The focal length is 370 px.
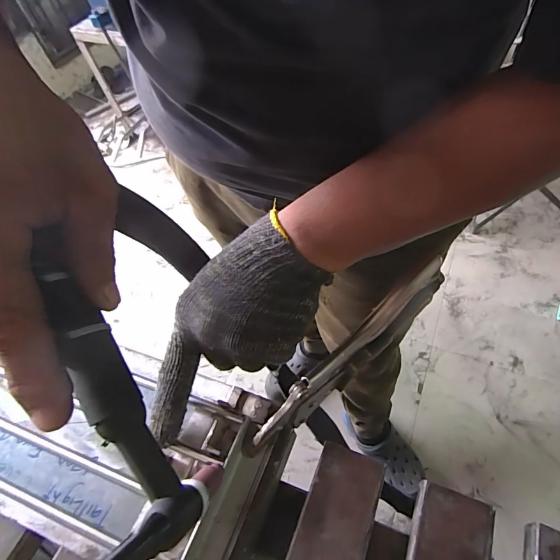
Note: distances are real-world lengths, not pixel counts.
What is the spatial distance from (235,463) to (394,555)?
0.429 feet

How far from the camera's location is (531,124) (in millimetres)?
229

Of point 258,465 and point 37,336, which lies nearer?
point 37,336

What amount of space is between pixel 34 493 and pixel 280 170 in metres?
0.310

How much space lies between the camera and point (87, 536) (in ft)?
0.894

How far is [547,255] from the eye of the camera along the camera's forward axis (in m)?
1.304

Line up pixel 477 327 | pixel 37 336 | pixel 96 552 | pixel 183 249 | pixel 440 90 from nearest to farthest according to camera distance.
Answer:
pixel 37 336 → pixel 440 90 → pixel 96 552 → pixel 183 249 → pixel 477 327

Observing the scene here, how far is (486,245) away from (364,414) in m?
0.911

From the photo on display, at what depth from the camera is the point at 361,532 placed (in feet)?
0.834

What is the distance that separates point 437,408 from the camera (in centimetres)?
108.3

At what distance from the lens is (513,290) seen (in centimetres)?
126.3

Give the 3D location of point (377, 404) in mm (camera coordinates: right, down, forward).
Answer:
(251, 313, 916)

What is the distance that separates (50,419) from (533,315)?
56.01 inches

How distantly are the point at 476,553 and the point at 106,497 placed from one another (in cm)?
26.1

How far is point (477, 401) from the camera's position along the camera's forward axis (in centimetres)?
108.6

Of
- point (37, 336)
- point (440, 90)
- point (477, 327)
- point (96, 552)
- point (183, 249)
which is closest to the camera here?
point (37, 336)

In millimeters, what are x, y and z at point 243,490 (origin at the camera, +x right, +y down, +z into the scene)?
(-24, 152, 275)

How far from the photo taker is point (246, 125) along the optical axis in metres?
0.288

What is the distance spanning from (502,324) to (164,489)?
1.304 m

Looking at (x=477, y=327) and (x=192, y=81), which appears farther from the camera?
(x=477, y=327)

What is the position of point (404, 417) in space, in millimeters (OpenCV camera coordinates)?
(376, 407, 1067)

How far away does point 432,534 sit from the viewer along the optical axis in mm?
243
